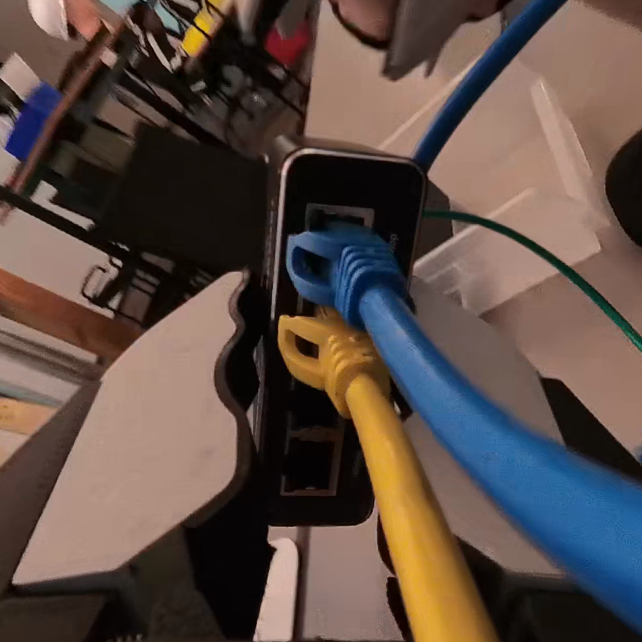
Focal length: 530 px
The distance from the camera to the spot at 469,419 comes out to 5.9 cm.
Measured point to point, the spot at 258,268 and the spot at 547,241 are 77.4 cm apart.
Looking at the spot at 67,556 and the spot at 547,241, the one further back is the spot at 547,241.
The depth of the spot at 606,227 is 42.5 cm.
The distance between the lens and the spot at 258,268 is 111.7 cm.
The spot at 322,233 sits 10.5 cm from the camera.
